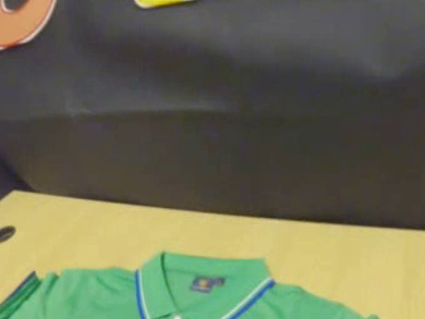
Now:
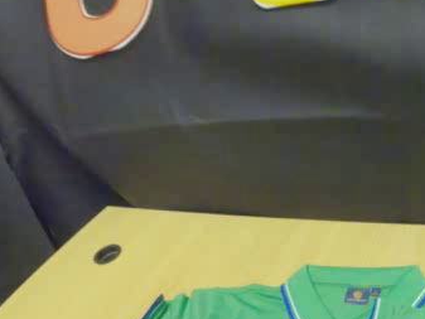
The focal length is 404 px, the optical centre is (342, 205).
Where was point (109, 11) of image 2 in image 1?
[22, 7]
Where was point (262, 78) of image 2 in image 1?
[137, 73]
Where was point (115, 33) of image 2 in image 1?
[24, 27]
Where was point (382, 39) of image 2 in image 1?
[242, 36]
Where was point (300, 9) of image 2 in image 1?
[173, 8]
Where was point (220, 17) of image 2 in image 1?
[109, 14]
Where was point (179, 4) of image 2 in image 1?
[79, 1]
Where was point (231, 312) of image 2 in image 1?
[89, 291]
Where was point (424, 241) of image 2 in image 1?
[277, 235]
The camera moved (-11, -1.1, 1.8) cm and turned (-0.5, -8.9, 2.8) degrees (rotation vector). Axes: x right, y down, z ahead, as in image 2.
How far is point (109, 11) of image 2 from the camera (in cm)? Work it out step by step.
In image 1: (22, 7)
Lens distortion: too large to triangulate
Estimated depth ≈ 48.6 cm
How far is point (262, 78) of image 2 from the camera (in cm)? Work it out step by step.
In image 1: (137, 73)
Lens distortion: too large to triangulate
Estimated depth ≈ 49.5 cm
